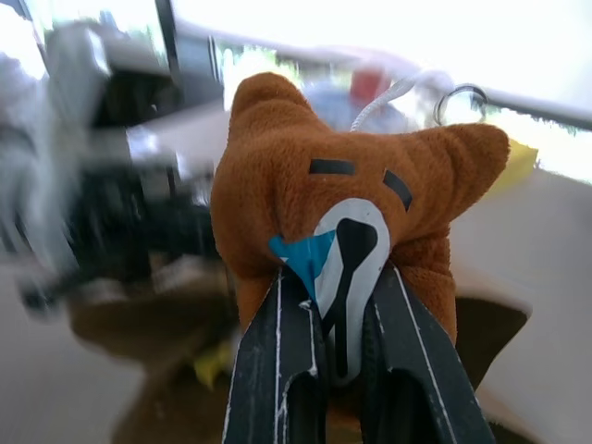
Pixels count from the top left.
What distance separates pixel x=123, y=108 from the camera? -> about 6.4 in
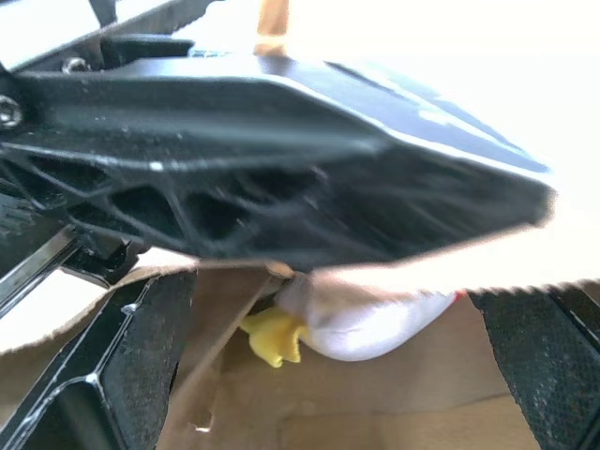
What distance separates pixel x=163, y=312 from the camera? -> about 3.0 in
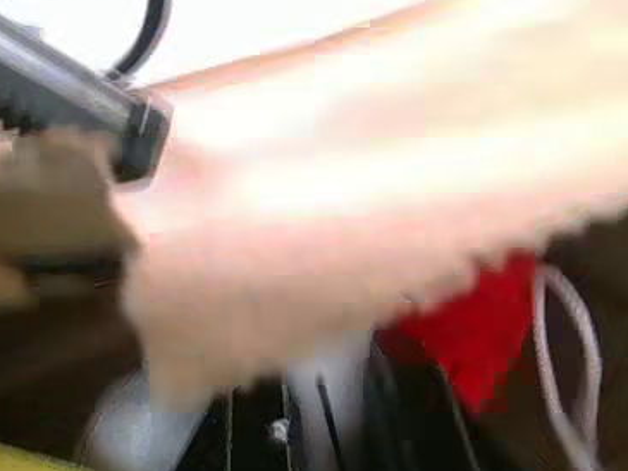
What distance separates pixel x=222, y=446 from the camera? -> about 2.7 in
